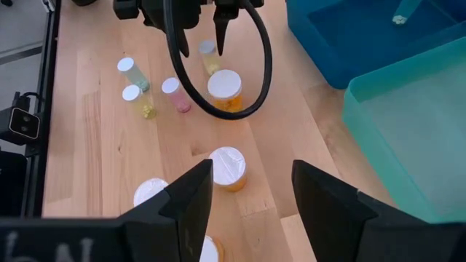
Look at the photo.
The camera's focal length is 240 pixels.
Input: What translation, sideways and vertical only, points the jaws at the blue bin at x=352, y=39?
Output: Right: 191 mm, up: 61 mm
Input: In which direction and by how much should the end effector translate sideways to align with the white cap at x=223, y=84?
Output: Left: 23 mm
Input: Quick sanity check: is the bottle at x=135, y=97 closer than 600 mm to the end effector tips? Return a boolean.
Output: True
